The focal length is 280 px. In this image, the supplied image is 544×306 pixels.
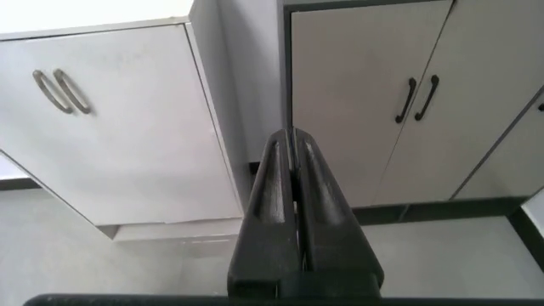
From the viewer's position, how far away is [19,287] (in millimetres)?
960

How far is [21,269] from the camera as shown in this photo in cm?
99.8

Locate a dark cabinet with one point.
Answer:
[408, 101]

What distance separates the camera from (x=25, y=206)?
3.799 ft

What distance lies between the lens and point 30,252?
3.385 feet

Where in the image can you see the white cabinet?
(119, 127)

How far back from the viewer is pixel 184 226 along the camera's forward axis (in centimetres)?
106.2

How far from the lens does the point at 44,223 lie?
3.626 feet
